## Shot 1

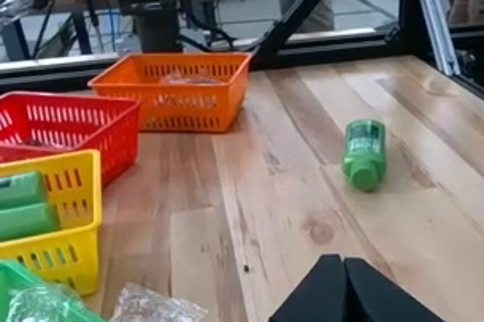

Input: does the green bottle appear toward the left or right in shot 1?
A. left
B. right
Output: B
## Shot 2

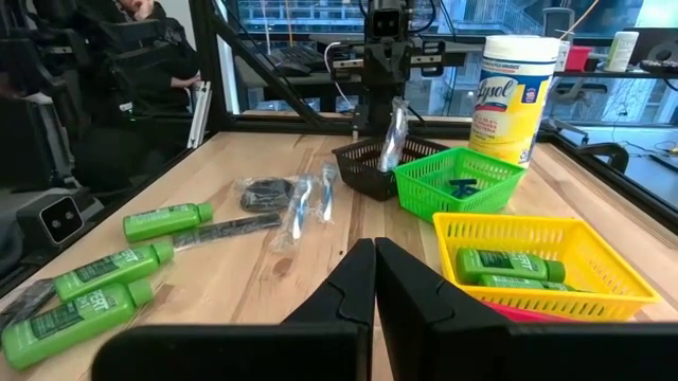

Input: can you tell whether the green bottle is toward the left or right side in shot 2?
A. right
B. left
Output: B
